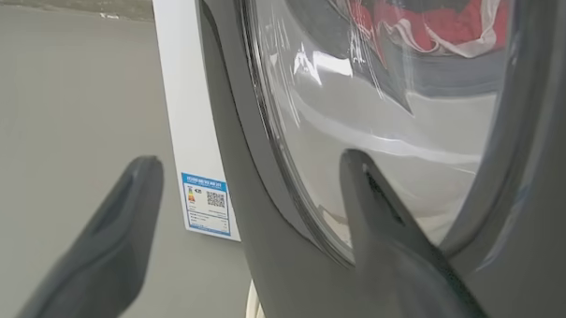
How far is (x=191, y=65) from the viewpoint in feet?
1.59

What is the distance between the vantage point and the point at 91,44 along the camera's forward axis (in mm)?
1104

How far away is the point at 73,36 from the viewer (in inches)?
44.66

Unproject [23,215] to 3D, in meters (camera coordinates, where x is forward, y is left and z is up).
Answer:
(0.703, 0.399, -0.088)

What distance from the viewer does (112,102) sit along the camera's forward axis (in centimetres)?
91.7

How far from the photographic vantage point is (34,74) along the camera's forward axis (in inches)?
39.28

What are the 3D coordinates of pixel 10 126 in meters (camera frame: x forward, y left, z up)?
(0.864, 0.531, 0.060)

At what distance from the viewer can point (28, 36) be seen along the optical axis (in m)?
1.14

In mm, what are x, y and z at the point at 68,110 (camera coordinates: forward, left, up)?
(896, 432, 94)

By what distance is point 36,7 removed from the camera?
47.83 inches

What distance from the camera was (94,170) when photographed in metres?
0.78

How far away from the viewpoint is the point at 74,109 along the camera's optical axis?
895 mm
